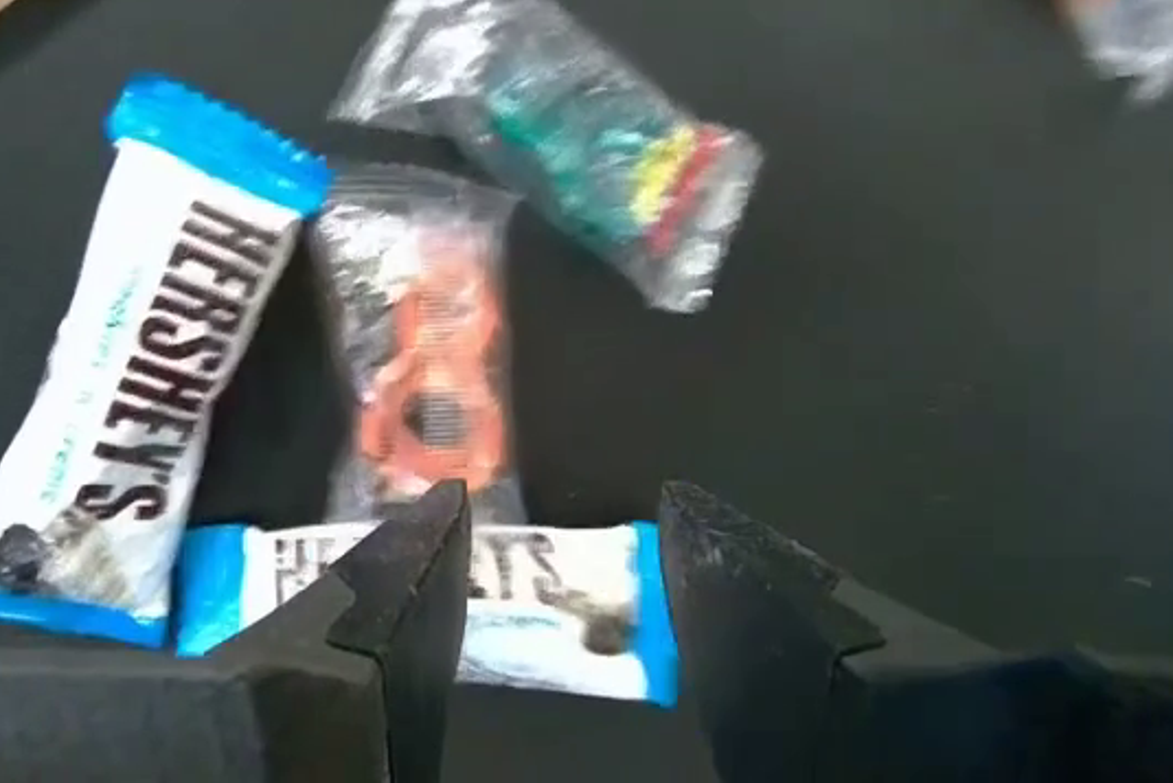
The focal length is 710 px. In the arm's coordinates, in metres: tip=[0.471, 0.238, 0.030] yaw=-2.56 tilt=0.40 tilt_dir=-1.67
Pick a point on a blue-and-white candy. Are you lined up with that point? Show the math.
Blue-and-white candy: pixel (582, 619)
Where the gripper would land: (519, 486)
Error right in the image ≈ 0.008 m
Error up in the image ≈ -0.022 m
Image right, in the arm's axes = (cos(yaw), sin(yaw)) = (cos(-2.56), sin(-2.56)) = (-0.836, -0.549)
Image up, in the arm's axes = (-sin(yaw), cos(yaw)) = (0.549, -0.836)
Move = error right * image right + error up * image up = 0.008 * (-0.836, -0.549) + (-0.022) * (0.549, -0.836) = (-0.019, 0.014) m
Goal = tip + move = (0.471, 0.238) + (-0.019, 0.014) = (0.452, 0.252) m
Distance to move = sqrt((-0.019)^2 + 0.014^2) = 0.024 m
Lined up (within 0.02 m)? 0.024 >= 0.02, so no
